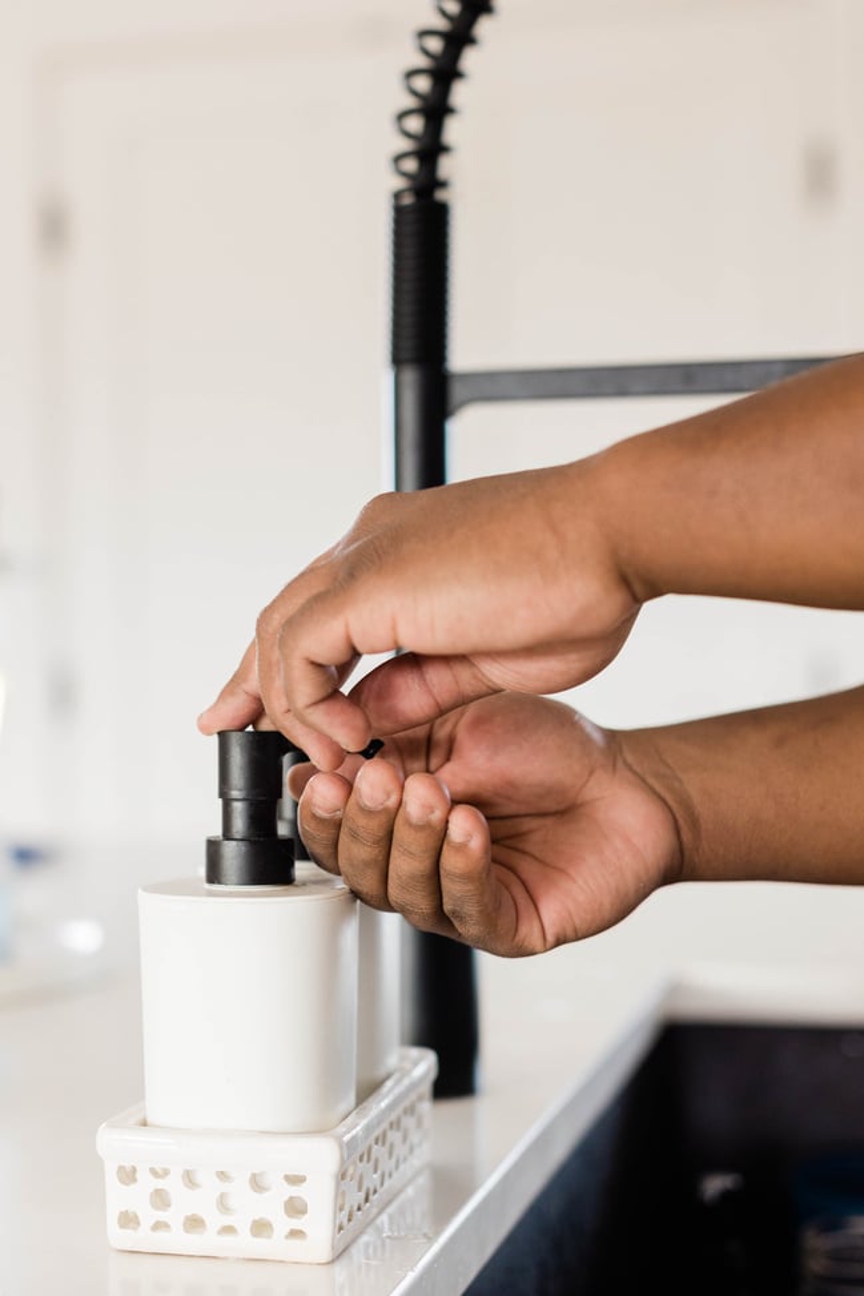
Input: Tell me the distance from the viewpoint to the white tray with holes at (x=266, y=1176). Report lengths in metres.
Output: 0.867m.
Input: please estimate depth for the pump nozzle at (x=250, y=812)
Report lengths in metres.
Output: 0.906m.
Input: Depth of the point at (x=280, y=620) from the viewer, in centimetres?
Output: 90.0cm.
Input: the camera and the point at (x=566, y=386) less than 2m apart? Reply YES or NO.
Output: YES.
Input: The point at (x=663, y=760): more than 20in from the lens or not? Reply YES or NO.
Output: YES.
